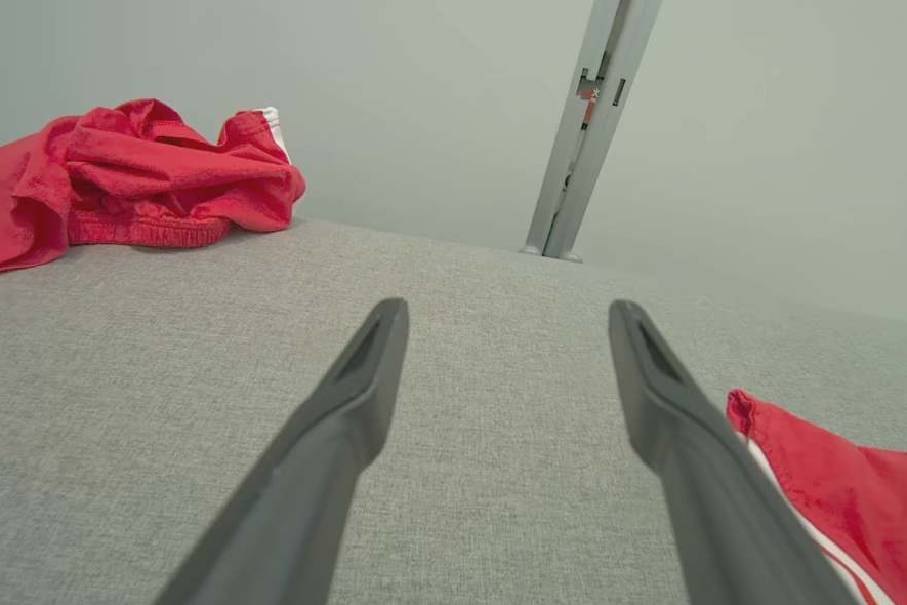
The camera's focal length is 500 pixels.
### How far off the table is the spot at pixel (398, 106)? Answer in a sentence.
Measured up from the table, the spot at pixel (398, 106) is at 2.2 centimeters.

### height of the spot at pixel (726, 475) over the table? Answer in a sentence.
Relative to the table, the height of the spot at pixel (726, 475) is 14.9 centimeters.

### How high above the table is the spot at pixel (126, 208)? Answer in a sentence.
Relative to the table, the height of the spot at pixel (126, 208) is 1.7 centimeters.

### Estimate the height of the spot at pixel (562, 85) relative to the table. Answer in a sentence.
The spot at pixel (562, 85) is 8.6 centimeters above the table.

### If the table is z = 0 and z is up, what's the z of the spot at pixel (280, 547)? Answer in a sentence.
Relative to the table, the height of the spot at pixel (280, 547) is 13.7 centimeters.

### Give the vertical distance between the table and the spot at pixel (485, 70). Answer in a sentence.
The spot at pixel (485, 70) is 8.5 centimeters above the table.

